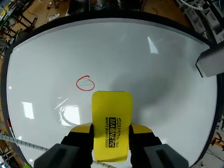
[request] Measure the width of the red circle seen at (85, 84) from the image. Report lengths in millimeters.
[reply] 31 mm
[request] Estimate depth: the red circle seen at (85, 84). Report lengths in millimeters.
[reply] 170 mm
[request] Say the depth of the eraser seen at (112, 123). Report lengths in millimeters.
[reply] 92 mm
